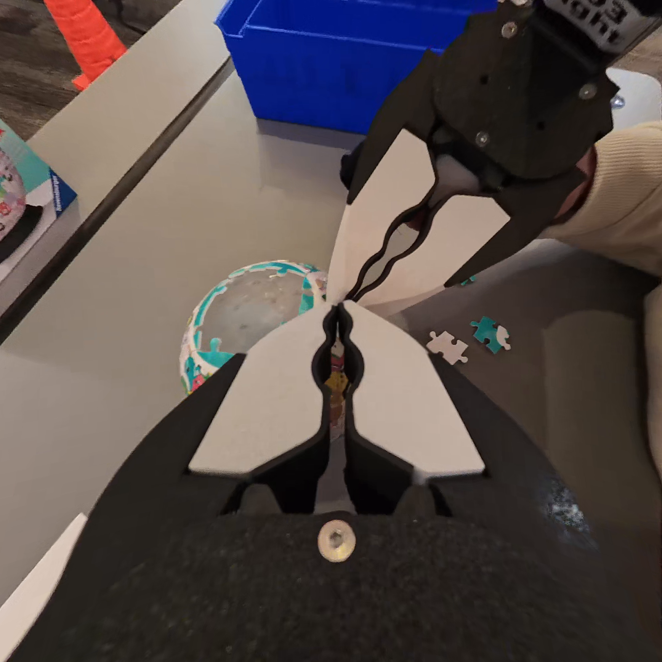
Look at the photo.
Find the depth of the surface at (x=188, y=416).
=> It's roughly 7.6 cm from the lens.
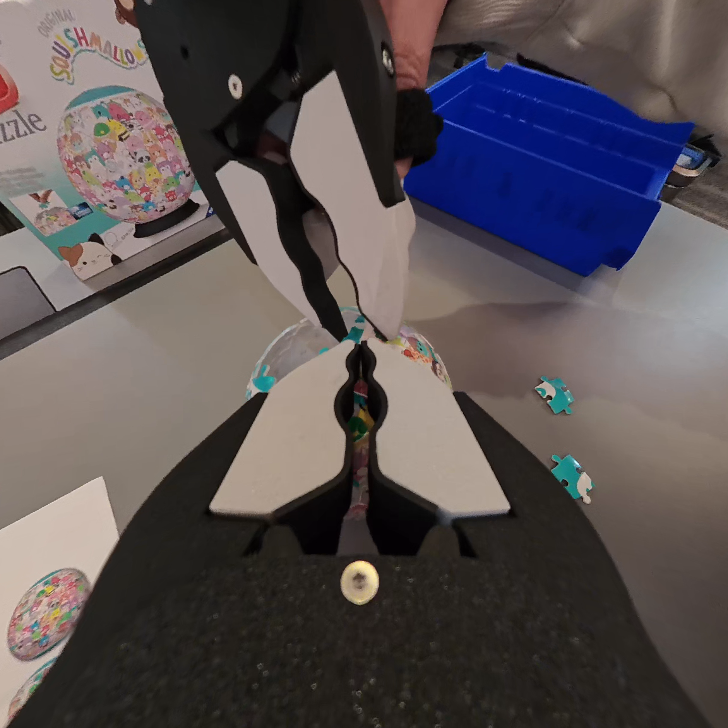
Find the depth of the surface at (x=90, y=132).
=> It's roughly 27.3 cm from the lens.
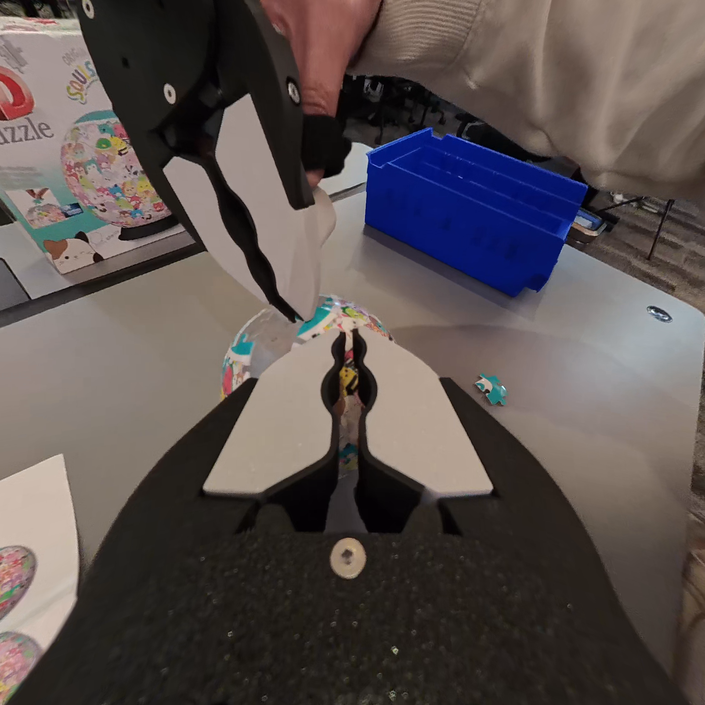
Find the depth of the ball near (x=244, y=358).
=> It's roughly 16.6 cm from the lens.
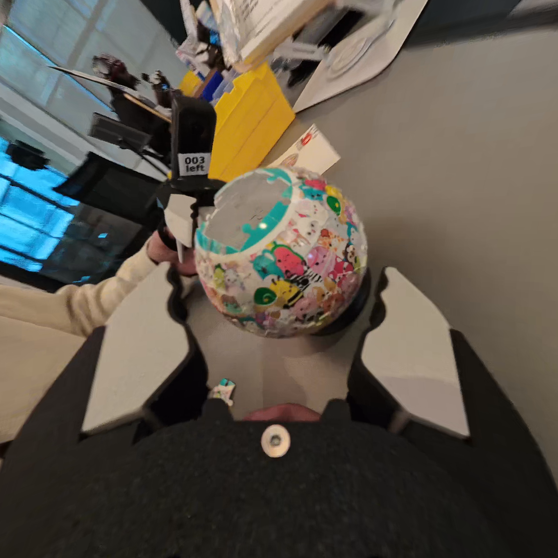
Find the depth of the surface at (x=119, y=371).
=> It's roughly 6.6 cm from the lens.
